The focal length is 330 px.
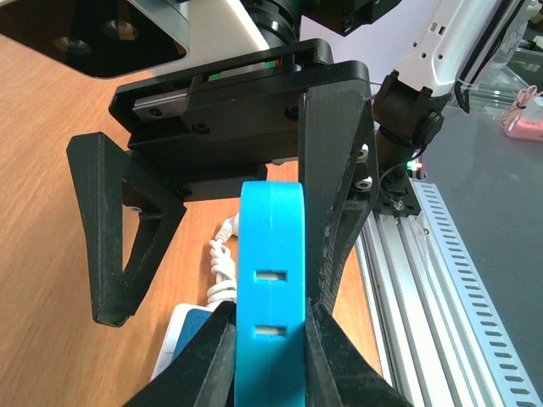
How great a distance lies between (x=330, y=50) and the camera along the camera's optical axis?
12.2 centimetres

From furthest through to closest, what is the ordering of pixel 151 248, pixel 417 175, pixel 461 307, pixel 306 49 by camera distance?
pixel 417 175, pixel 461 307, pixel 151 248, pixel 306 49

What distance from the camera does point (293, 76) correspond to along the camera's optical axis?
0.376 feet

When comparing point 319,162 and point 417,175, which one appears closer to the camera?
point 319,162

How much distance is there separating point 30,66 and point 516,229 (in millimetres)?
827

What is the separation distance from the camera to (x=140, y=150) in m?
0.160

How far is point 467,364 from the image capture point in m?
0.325

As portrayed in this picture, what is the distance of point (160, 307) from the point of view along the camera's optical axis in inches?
12.49

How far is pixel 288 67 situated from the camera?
11.8 centimetres

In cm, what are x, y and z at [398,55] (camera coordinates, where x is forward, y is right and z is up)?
(71.2, 28.0, 31.4)

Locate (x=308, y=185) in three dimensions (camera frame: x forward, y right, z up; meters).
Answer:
(0.103, 0.012, 0.005)

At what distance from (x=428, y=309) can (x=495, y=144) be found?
45.6 cm

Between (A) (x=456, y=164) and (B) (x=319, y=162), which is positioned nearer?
(B) (x=319, y=162)

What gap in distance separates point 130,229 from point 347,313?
25.3 cm

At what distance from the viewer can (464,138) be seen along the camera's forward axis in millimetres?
646

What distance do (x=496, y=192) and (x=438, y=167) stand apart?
3.88 inches

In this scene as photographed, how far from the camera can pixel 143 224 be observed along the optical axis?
0.554ft

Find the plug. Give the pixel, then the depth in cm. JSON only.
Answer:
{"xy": [271, 280], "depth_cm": 7.9}
